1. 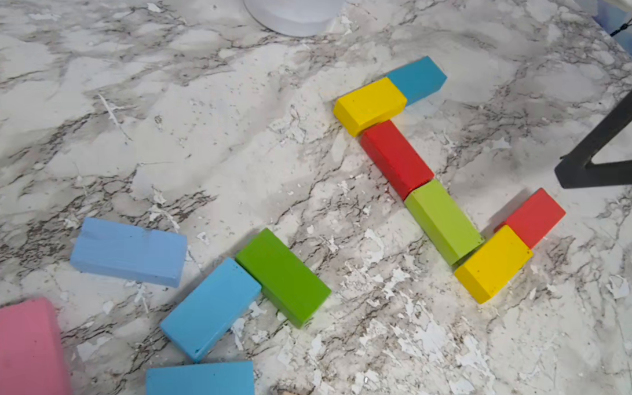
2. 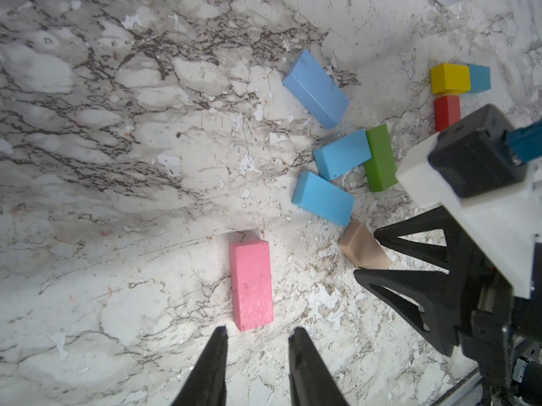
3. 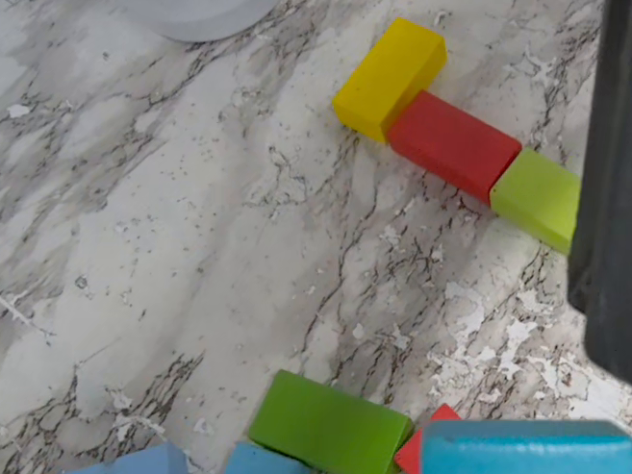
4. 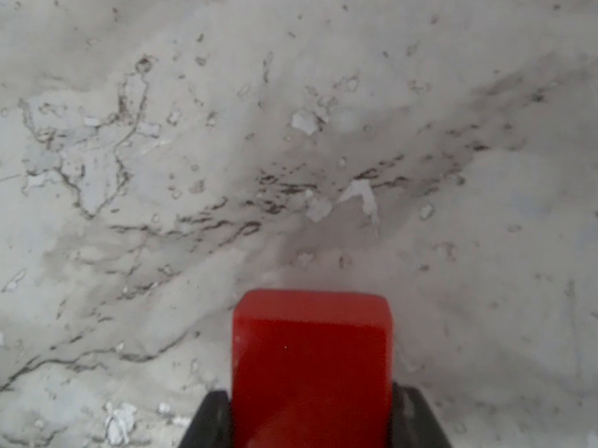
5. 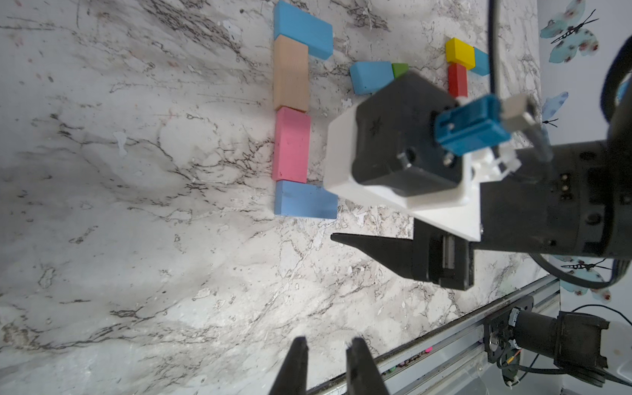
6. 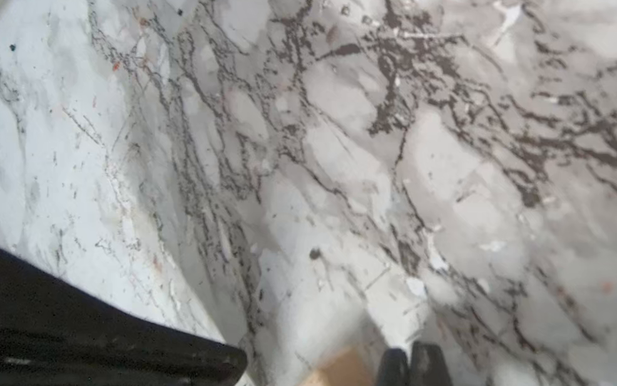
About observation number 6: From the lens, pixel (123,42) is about 7.5 inches away.
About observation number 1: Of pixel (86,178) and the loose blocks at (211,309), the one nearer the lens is the loose blocks at (211,309).
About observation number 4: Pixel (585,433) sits 4.3 inches from the camera.
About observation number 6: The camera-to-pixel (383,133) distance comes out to 4.2 inches.
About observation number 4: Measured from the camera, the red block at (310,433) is 3.6 inches away.
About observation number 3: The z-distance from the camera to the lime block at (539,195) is 11.2 inches.
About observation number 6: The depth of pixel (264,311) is 5.5 inches.
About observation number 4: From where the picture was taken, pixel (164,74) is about 4.2 inches away.
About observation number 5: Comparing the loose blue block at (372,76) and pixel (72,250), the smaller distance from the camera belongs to pixel (72,250).
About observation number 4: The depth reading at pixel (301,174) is 4.2 inches.
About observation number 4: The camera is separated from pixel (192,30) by 4.1 inches.
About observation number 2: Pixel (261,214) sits 7.6 inches from the camera.
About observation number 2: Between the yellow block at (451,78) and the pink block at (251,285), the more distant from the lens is the yellow block.
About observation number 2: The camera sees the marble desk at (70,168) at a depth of 5.2 inches.
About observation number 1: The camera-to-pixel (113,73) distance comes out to 12.4 inches.
